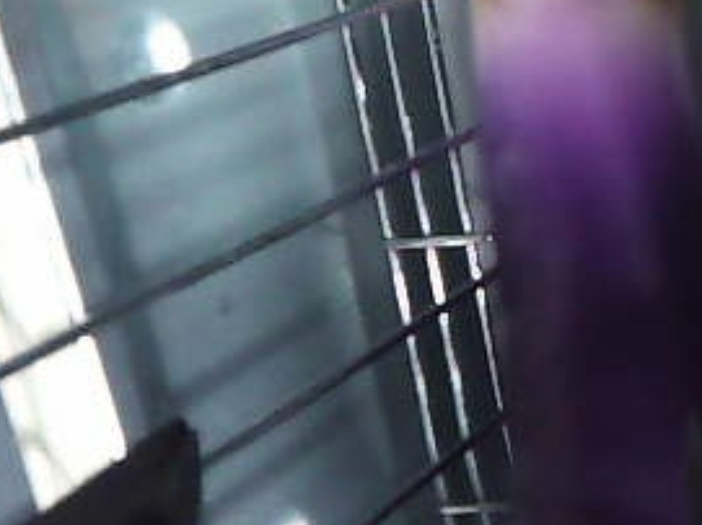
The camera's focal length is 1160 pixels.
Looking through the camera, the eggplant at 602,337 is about 18 cm away.
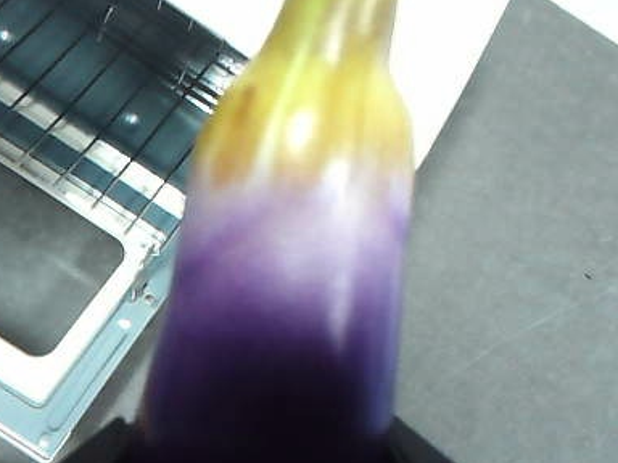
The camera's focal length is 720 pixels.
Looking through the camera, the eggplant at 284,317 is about 10 cm away.
